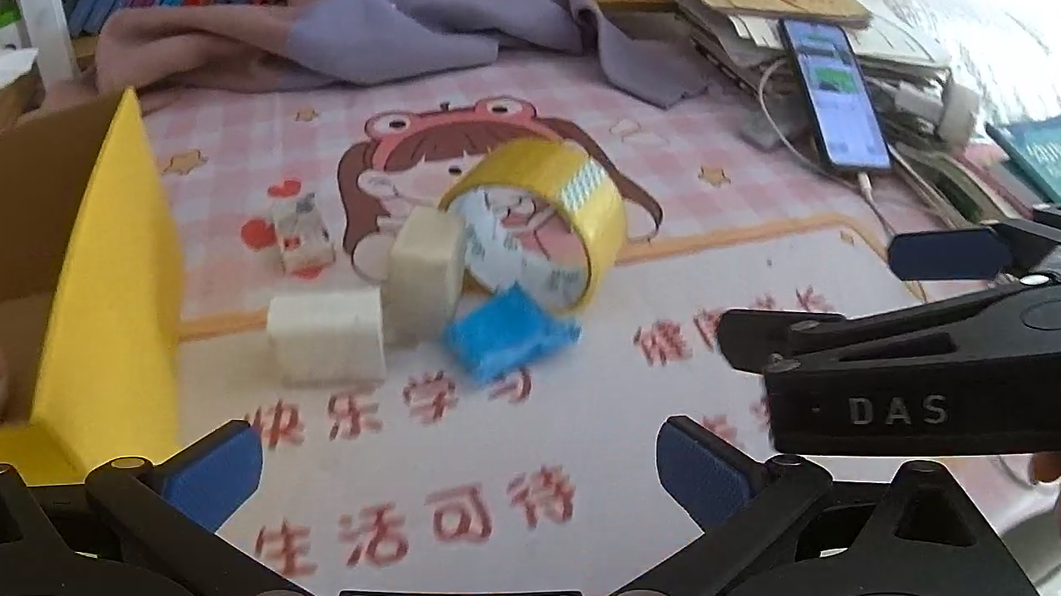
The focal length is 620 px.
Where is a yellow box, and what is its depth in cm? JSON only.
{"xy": [122, 285], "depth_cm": 22.7}
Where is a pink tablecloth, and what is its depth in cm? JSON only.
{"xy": [750, 200], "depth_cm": 41.5}
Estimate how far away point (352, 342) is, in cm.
27.1
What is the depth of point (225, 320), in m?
0.321
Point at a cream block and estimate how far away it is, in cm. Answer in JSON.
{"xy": [422, 272], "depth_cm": 28.7}
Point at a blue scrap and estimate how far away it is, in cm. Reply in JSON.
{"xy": [508, 337], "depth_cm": 29.5}
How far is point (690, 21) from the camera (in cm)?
60.7
